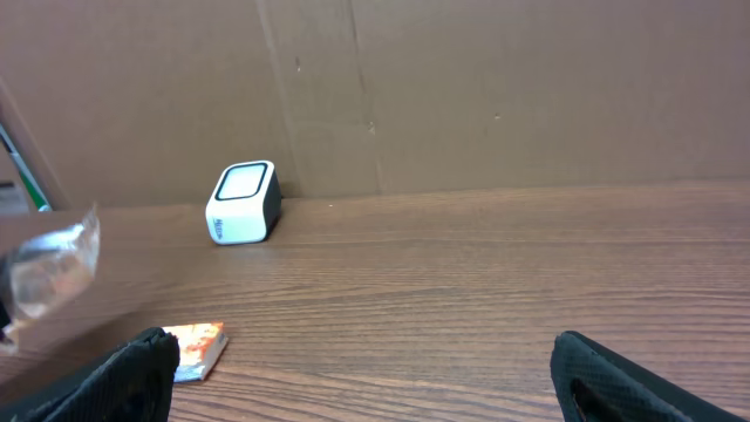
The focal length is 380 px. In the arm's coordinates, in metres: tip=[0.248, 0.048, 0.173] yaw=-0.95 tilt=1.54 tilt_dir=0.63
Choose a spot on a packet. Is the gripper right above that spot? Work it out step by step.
Packet: at (48, 269)
Going straight down, the gripper lands: below the image
Offset right in the image ≈ -0.263 m
Offset up in the image ≈ 0.169 m
Image right, in the arm's axes = (cos(yaw), sin(yaw)) = (cos(-0.95), sin(-0.95)) = (0.582, -0.813)
Image up, in the arm's axes = (-sin(yaw), cos(yaw)) = (0.813, 0.582)
Move = offset right × image right + offset up × image up = -0.263 × (0.582, -0.813) + 0.169 × (0.813, 0.582) = (-0.016, 0.312) m
Goal = tip + move = (0.248, 0.048) + (-0.016, 0.312) = (0.232, 0.360) m
Length of the move = √((-0.016)² + 0.312²) = 0.312 m
Lined up (within 0.02 m)? 0.312 ≥ 0.02, so no
